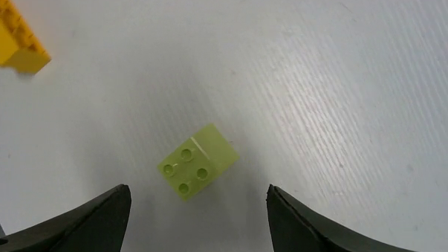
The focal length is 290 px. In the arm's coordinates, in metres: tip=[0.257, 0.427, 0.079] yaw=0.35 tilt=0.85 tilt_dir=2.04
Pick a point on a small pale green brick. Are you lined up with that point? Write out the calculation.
Small pale green brick: pixel (206, 154)
Where the gripper would land if lowered vertically: (210, 182)
Error right in the picture ≈ -0.004 m
Error up in the picture ≈ 0.018 m
Picture right, in the arm's axes = (cos(yaw), sin(yaw)) = (cos(0.35), sin(0.35)) = (0.939, 0.343)
Picture up, in the arm's axes = (-sin(yaw), cos(yaw)) = (-0.343, 0.939)
Move = error right × picture right + error up × picture up = -0.004 × (0.939, 0.343) + 0.018 × (-0.343, 0.939) = (-0.010, 0.016) m
Target = tip + move = (0.257, 0.427) + (-0.010, 0.016) = (0.247, 0.443) m
Length of the move = √((-0.010)² + 0.016²) = 0.019 m
Lined up (within 0.02 m)? 0.019 < 0.02, so yes
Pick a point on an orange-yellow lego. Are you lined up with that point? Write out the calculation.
Orange-yellow lego: pixel (4, 33)
Where the gripper would land if lowered vertically: (210, 182)
Error right in the picture ≈ -0.139 m
Error up in the picture ≈ 0.100 m
Picture right, in the arm's axes = (cos(yaw), sin(yaw)) = (cos(0.35), sin(0.35)) = (0.939, 0.343)
Picture up, in the arm's axes = (-sin(yaw), cos(yaw)) = (-0.343, 0.939)
Move = error right × picture right + error up × picture up = -0.139 × (0.939, 0.343) + 0.100 × (-0.343, 0.939) = (-0.165, 0.046) m
Target = tip + move = (0.257, 0.427) + (-0.165, 0.046) = (0.092, 0.473) m
Length of the move = √((-0.165)² + 0.046²) = 0.171 m
Lined up (within 0.02 m)? 0.171 ≥ 0.02, so no
